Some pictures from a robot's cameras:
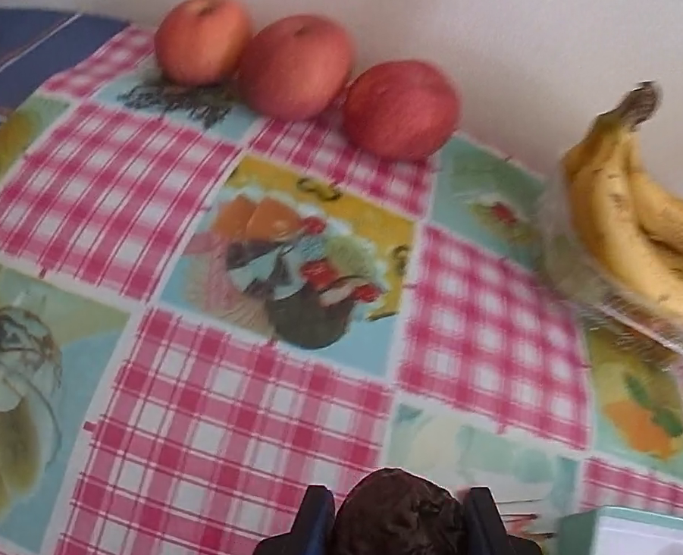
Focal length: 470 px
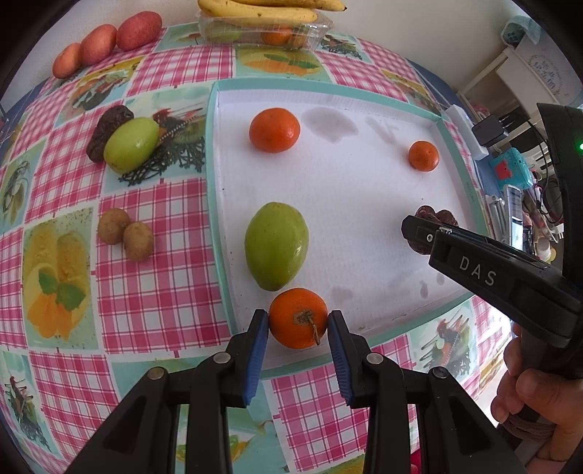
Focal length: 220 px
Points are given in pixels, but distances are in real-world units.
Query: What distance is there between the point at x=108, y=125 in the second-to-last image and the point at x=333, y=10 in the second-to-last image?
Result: Roughly 19.0 cm in a straight line.
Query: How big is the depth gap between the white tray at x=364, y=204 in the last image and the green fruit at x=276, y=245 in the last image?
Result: It's 6.0 cm farther away.
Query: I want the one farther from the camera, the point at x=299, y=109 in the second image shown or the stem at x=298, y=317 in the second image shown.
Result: The point at x=299, y=109 in the second image shown, it's more distant.
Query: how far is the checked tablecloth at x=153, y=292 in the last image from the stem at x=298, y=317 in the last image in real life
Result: Close to 10.0 cm.
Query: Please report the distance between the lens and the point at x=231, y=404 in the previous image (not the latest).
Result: Somewhere near 19.1 cm.
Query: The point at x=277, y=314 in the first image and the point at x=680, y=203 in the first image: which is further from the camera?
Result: The point at x=680, y=203 in the first image, by depth.
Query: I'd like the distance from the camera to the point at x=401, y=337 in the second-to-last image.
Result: About 23.2 cm from the camera.
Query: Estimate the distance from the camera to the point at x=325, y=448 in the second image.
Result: Depth: 13.0 cm.
